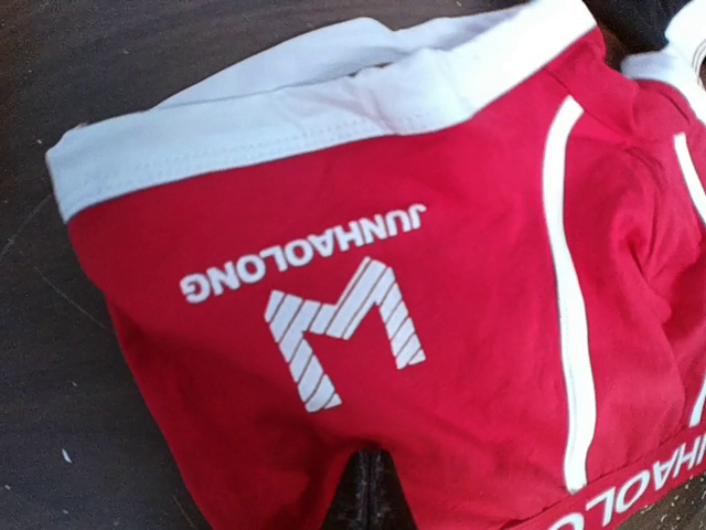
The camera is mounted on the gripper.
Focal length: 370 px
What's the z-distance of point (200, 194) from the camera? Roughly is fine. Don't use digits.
nine centimetres
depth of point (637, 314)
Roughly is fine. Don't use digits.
eleven centimetres
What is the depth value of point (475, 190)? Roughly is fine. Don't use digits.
ten centimetres
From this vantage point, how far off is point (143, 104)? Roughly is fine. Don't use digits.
nine centimetres
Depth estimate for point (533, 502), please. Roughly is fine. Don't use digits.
ten centimetres
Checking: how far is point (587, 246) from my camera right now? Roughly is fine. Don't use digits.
eleven centimetres
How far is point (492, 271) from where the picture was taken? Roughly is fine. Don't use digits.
ten centimetres
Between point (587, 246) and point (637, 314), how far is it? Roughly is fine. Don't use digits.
four centimetres
